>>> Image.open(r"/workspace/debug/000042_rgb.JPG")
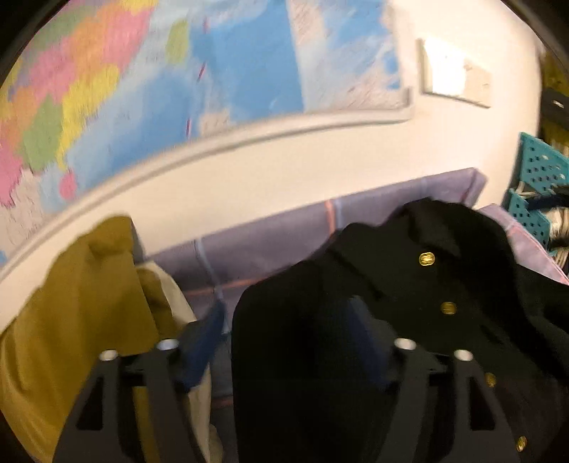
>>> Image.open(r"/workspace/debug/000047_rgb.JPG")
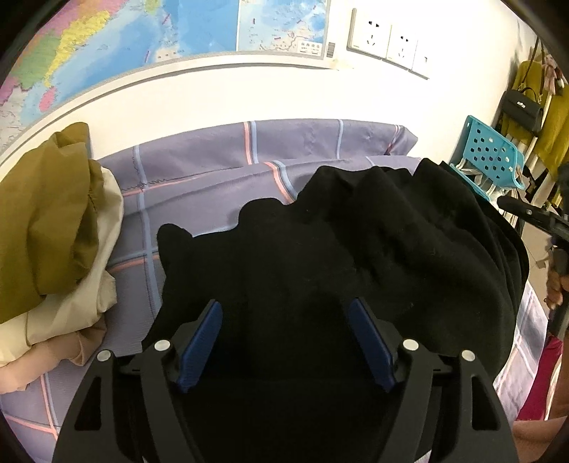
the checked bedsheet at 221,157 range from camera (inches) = 11.9
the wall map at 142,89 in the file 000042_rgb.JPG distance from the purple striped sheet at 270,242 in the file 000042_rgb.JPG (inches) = 8.4
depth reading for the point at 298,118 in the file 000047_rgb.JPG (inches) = 13.1
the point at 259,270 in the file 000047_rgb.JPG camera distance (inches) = 5.8
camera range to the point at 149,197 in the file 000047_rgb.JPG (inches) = 8.5
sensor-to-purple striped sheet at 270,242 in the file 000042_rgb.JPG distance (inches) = 9.9
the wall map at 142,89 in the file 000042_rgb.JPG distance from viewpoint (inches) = 5.0
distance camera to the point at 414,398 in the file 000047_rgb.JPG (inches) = 1.6
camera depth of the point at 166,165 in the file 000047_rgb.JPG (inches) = 10.5
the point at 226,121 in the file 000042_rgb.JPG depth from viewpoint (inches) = 6.9
